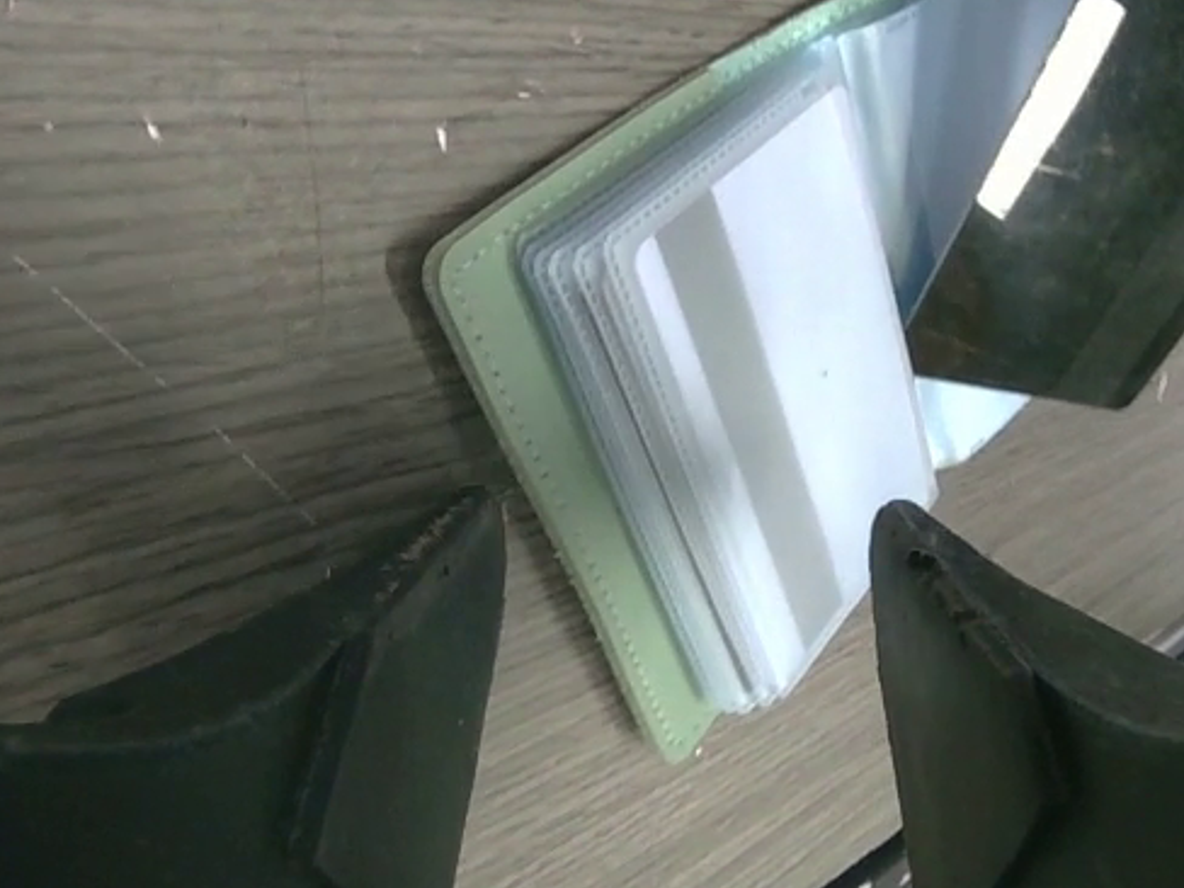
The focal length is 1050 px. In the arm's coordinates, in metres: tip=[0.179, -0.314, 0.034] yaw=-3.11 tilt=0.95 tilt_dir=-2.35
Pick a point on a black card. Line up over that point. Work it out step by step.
Black card: pixel (1126, 222)
Spot straight below the gripper: (634, 504)
Gap right in the image: about 0.082 m
Gap up in the image: about 0.038 m
Image right, in the arm's axes = (cos(yaw), sin(yaw)) = (cos(-3.11), sin(-3.11)) = (-1.000, -0.032)
Image up, in the arm's axes = (-sin(yaw), cos(yaw)) = (0.032, -1.000)
Move = gap right * image right + gap up * image up = 0.082 * (-1.000, -0.032) + 0.038 * (0.032, -1.000) = (-0.081, -0.041) m
Goal = tip + move = (0.179, -0.314) + (-0.081, -0.041) = (0.098, -0.355) m
Length of the move = sqrt((-0.081)^2 + (-0.041)^2) = 0.091 m
Already lined up (within 0.02 m)? 0.091 >= 0.02, so no
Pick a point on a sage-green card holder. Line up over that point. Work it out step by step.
Sage-green card holder: pixel (738, 391)
Spot straight below the gripper: (634, 504)
Gap right in the image: about 0.015 m
Gap up in the image: about 0.016 m
Image right, in the arm's axes = (cos(yaw), sin(yaw)) = (cos(-3.11), sin(-3.11)) = (-1.000, -0.032)
Image up, in the arm's axes = (-sin(yaw), cos(yaw)) = (0.032, -1.000)
Move = gap right * image right + gap up * image up = 0.015 * (-1.000, -0.032) + 0.016 * (0.032, -1.000) = (-0.014, -0.016) m
Goal = tip + move = (0.179, -0.314) + (-0.014, -0.016) = (0.165, -0.330) m
Length of the move = sqrt((-0.014)^2 + (-0.016)^2) = 0.021 m
Already lined up (within 0.02 m)? 0.021 >= 0.02, so no
